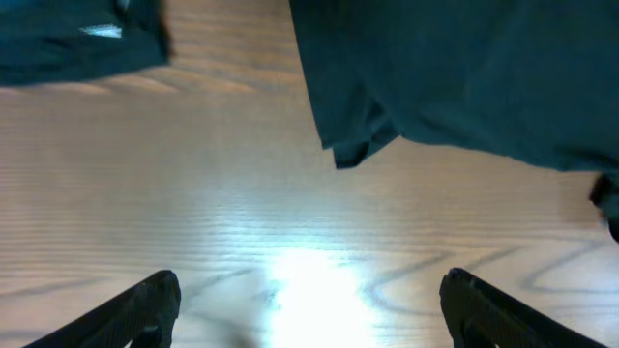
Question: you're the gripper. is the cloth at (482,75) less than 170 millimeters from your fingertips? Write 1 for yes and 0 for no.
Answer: 0

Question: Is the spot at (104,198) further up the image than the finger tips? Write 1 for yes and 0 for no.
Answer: 1

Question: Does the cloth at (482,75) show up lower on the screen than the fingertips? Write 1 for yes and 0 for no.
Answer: 0

